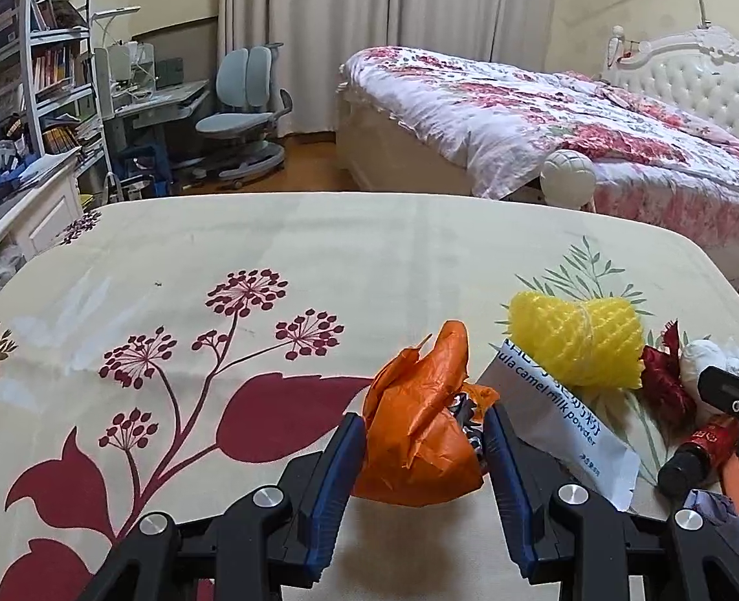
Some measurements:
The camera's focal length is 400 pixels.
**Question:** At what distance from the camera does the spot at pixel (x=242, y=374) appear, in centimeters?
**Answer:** Approximately 20.5 centimeters.

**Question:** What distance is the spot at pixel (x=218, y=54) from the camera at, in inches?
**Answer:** Maybe 82.8 inches.

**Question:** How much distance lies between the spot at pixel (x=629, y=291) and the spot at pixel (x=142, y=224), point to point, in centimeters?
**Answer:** That's roughly 45.8 centimeters.

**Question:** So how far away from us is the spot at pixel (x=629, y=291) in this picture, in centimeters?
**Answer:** Close to 26.2 centimeters.

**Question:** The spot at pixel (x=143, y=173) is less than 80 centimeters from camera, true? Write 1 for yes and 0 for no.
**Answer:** 0

